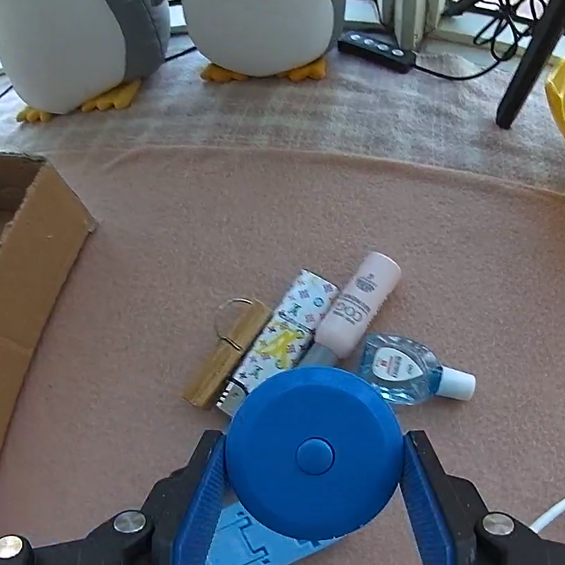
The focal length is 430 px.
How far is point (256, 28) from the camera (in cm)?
25.1
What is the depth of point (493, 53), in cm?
24.4
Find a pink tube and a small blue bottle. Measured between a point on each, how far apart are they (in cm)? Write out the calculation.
Pink tube: pixel (360, 300), depth ~ 20.1 cm
Small blue bottle: pixel (398, 369), depth ~ 18.9 cm
Gap in the image plane ~ 3.5 cm
Depth gap = 20.1 - 18.9 = 1.2 cm
Straight-line distance = sqrt(gap in the image plane**2 + depth gap**2) = sqrt(3.5**2 + 1.2**2) = 3.7 cm
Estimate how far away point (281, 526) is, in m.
0.108
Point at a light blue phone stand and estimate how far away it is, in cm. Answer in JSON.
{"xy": [242, 563], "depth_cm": 17.3}
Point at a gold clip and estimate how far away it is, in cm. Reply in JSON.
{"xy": [228, 355], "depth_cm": 20.1}
